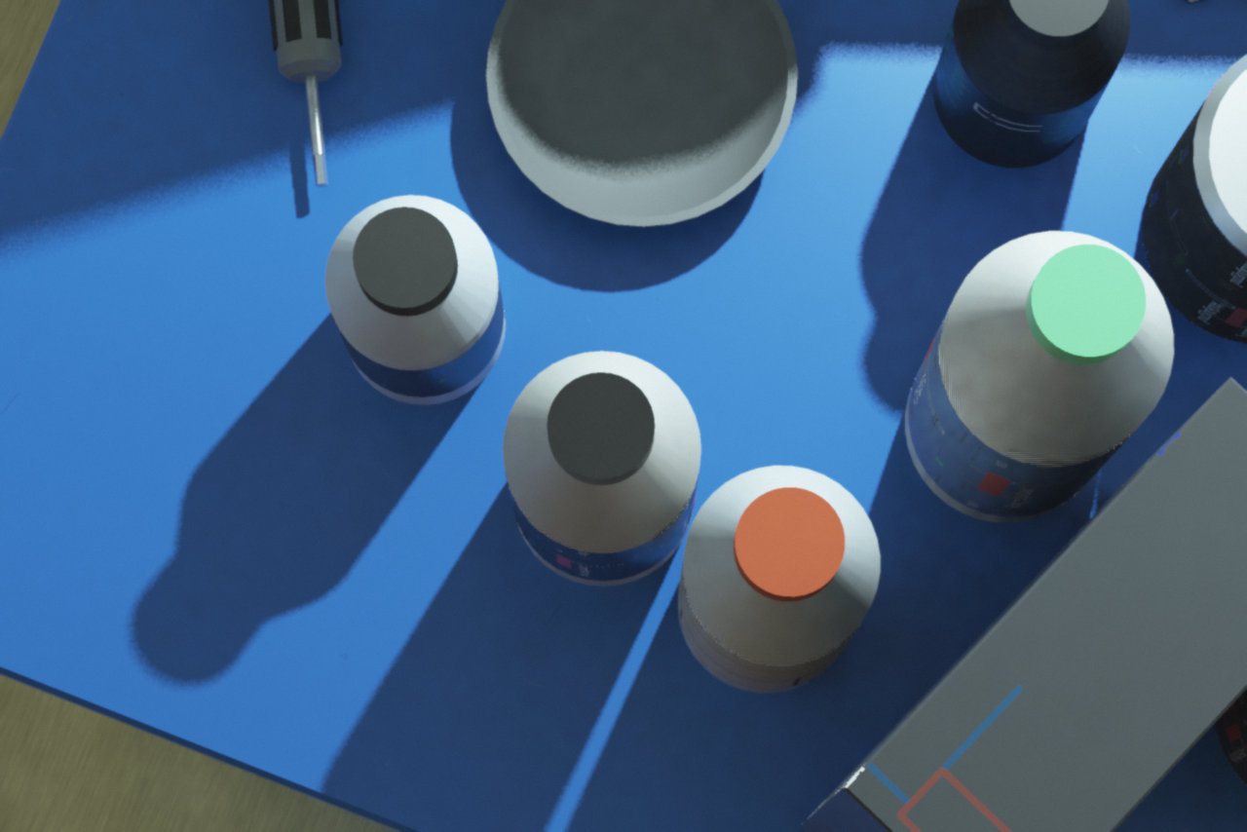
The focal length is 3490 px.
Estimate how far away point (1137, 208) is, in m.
1.12
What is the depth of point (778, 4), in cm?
111.0
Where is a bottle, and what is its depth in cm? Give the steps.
Position in the image: (416, 299)
Edges: (336, 323), (498, 277)
Span in the image = √((498 - 336)² + (323 - 277)²) = 168 px
Actual span ≈ 5.0 cm
Distance = focal length · actual span / span in the image = 3490 · 5.0 / 168 = 103.9 cm
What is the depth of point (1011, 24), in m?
1.02
